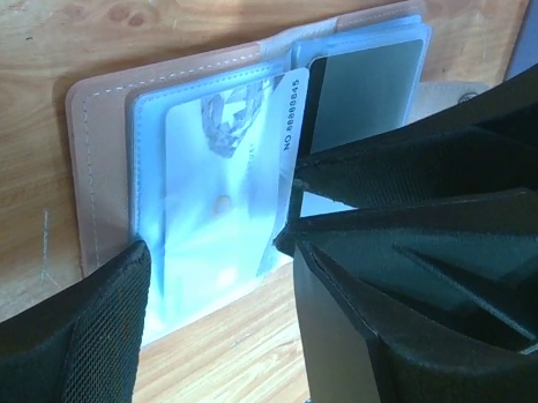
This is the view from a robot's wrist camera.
Q1. Sideways adjustment for the card holder at column 97, row 165? (Unit: meters) A rough figure will do.
A1. About 0.03 meters left.

Q2. Under 0.04 meters from my fingertips to the whitish credit card at column 230, row 165? Write 1 for yes and 0 for no.
A2. 1

Q3. Report the depth value at the card holder at column 97, row 165. (Unit: meters) A rough figure will do.
A3. 0.13 meters or so.

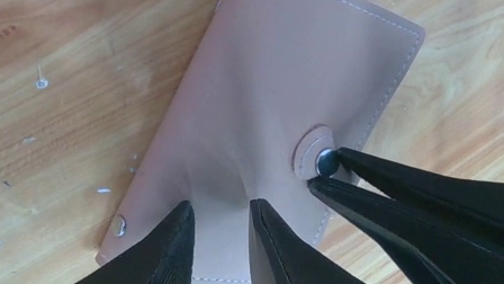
Q4. Under 0.02 meters from my fingertips to the card holder at column 298, row 80? Write 1 for yes and 0 for no.
A4. 0

